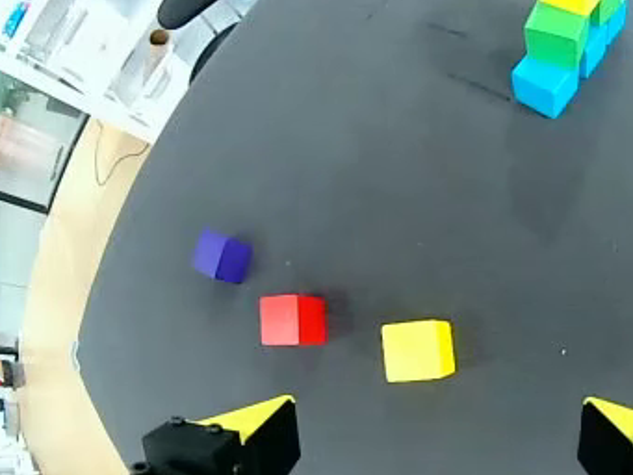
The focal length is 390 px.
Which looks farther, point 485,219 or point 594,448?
point 485,219

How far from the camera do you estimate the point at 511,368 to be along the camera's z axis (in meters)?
0.18

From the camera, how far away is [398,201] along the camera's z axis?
24.2cm

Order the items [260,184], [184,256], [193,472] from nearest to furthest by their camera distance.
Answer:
[193,472]
[260,184]
[184,256]

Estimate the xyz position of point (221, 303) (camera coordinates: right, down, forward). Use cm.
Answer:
(-7.8, 5.1, 30.7)

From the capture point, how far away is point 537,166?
198mm

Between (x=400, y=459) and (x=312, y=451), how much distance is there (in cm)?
6.3

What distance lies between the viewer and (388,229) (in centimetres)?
24.1

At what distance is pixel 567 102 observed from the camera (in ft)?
0.64

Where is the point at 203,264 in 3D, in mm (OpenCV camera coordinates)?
(-86, 19, 286)

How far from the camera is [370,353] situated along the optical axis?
0.752 feet

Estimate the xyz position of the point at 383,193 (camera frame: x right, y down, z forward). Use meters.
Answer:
(0.043, -0.028, 0.249)

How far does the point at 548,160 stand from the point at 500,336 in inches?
4.23

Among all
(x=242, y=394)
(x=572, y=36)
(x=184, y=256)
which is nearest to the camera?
(x=572, y=36)

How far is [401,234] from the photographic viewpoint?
23.5cm

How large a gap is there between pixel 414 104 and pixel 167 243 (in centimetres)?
25.7

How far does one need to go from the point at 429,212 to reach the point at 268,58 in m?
0.23

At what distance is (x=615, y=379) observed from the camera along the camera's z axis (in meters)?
0.15

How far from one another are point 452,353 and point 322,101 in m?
0.21

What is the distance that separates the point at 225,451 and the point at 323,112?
0.861 ft

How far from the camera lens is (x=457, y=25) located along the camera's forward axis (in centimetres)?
25.1

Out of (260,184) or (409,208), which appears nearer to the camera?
(409,208)

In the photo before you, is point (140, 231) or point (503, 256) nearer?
point (503, 256)
